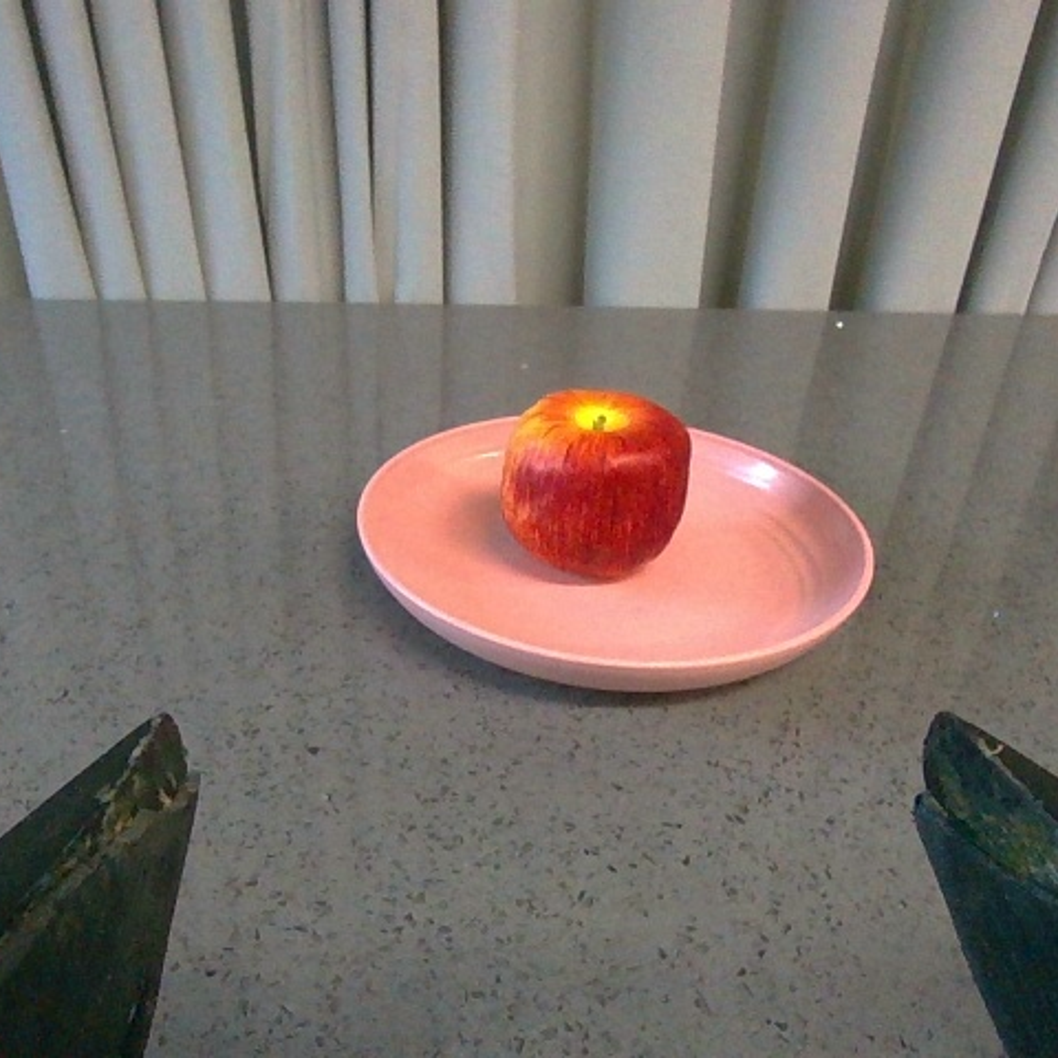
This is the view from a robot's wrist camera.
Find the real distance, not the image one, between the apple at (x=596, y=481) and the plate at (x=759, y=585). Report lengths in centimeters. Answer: Roughly 8.6 cm.
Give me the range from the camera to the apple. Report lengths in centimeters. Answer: Close to 30.7 cm.
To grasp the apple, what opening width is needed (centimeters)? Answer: It measures about 6.7 cm.
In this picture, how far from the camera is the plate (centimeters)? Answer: Maybe 34.1 cm.
